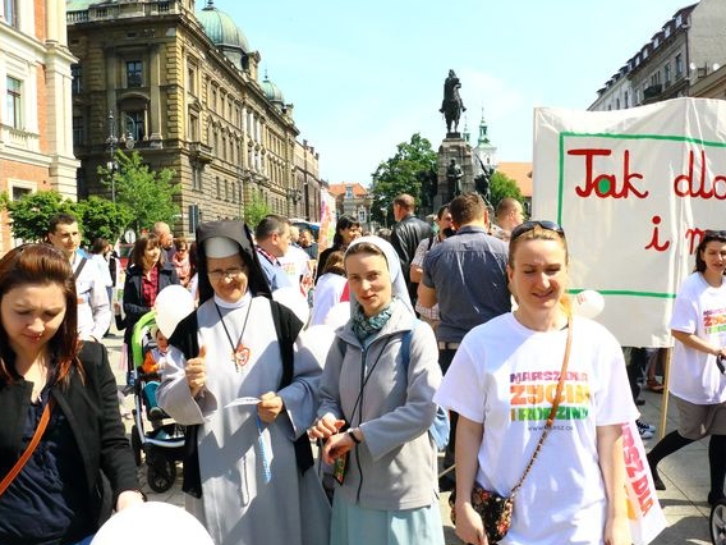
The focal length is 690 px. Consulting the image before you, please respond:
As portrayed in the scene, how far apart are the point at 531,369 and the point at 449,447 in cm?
318

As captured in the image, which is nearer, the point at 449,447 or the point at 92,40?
the point at 449,447

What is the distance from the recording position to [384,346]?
2.71 metres

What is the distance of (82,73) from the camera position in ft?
182

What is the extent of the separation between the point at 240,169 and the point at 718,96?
45.0 meters

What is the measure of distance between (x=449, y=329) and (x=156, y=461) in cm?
231

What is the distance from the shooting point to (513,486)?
87.4 inches

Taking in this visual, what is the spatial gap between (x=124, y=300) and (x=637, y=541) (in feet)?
20.0

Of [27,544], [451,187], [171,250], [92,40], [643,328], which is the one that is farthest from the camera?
[92,40]

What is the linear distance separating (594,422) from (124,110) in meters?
56.7

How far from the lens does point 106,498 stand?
7.52ft

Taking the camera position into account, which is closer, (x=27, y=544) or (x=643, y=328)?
(x=27, y=544)

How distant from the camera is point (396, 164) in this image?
202 ft

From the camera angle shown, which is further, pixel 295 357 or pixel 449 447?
pixel 449 447

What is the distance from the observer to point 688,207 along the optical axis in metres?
5.13

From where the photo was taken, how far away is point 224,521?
2.73 meters

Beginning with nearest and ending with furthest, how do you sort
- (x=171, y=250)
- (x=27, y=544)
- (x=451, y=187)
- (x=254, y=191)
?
1. (x=27, y=544)
2. (x=171, y=250)
3. (x=451, y=187)
4. (x=254, y=191)

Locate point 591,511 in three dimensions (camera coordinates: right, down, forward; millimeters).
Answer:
(722, 754, 2180)

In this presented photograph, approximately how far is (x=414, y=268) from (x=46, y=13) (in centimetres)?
3391

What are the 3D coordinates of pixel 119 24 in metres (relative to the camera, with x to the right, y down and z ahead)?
(-18.92, -19.22, 53.75)

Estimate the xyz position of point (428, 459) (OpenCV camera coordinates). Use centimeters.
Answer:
(26, 74, 274)

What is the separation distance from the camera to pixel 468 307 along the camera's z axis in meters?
4.77

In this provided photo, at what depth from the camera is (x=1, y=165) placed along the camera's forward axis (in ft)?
97.7
